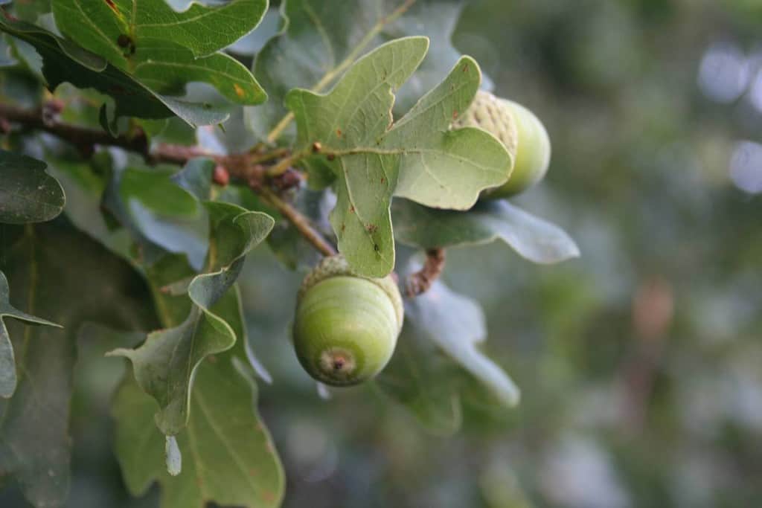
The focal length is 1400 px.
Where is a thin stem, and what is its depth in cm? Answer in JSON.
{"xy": [298, 222], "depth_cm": 22.3}
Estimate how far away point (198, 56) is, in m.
0.205
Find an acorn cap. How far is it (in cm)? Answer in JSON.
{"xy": [346, 271], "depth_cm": 20.8}
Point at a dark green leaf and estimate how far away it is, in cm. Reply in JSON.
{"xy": [482, 230], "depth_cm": 22.4}
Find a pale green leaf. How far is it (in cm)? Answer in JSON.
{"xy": [395, 147], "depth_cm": 19.9}
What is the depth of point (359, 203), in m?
0.200
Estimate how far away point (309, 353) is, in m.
0.203
